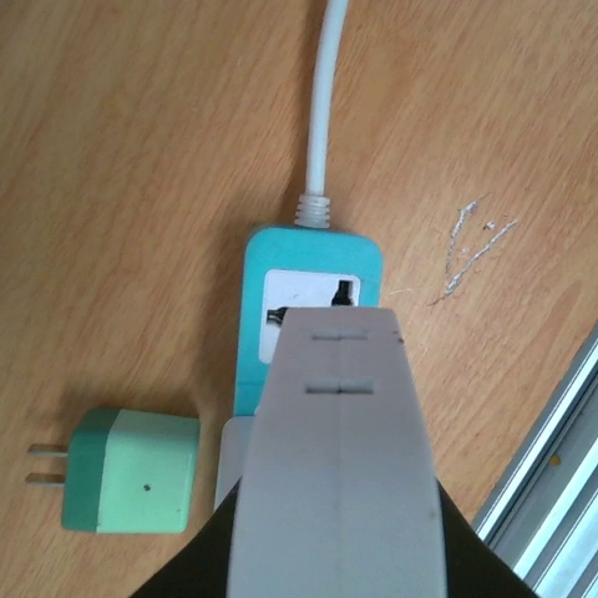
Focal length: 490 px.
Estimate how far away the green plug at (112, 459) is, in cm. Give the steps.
Physical size ≈ 4.4 cm
Opposite edges: (105, 532), (117, 409)
Apparent size = √((117 - 105)² + (532 - 409)²) = 124 px
Distance = focal length × physical size / apparent size = 490 × 4.4 / 124 = 17.4 cm
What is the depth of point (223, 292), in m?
0.195
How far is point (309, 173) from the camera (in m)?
0.180
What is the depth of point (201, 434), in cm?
20.4
